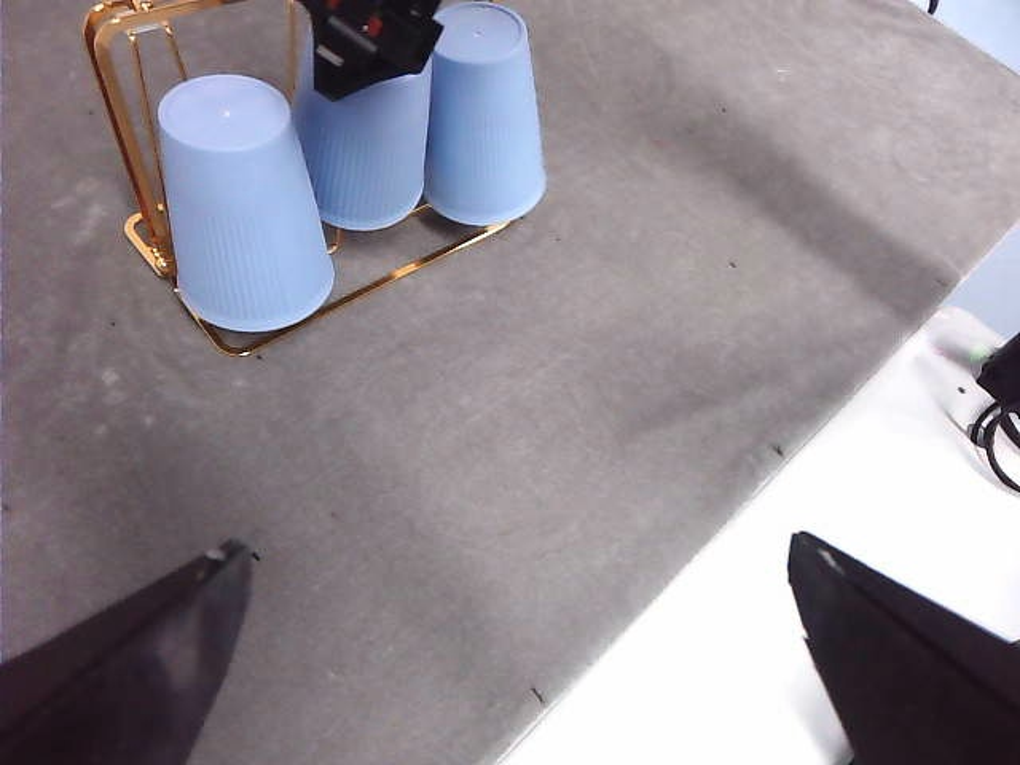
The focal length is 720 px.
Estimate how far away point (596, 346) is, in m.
0.49
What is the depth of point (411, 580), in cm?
38.2
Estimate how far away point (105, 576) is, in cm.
35.4
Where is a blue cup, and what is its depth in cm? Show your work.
Location: (249, 243)
Opposite edges: (201, 76), (270, 330)
Span in pixels = √((270 − 201)² + (330 − 76)²) = 263 px
Real span ≈ 12.7 cm
Depth = focal length × real span ÷ span in pixels = 720 × 12.7 ÷ 263 = 34.8 cm
